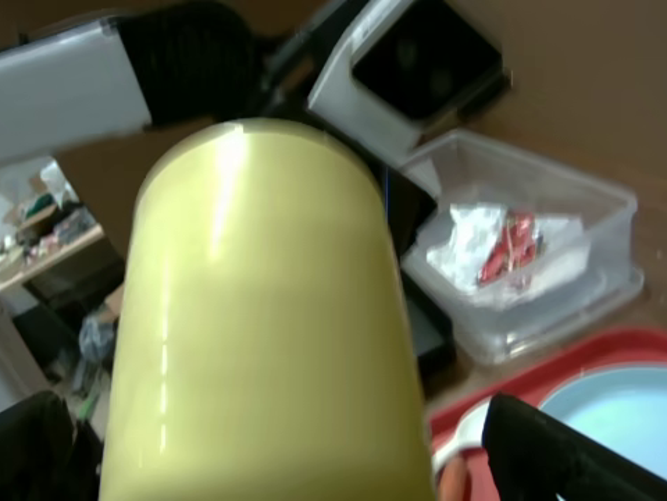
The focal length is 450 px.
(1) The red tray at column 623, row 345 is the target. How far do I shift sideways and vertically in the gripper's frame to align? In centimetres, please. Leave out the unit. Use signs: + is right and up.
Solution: [31.4, -17.6]
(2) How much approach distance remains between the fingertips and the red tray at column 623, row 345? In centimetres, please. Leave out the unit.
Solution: 26.2
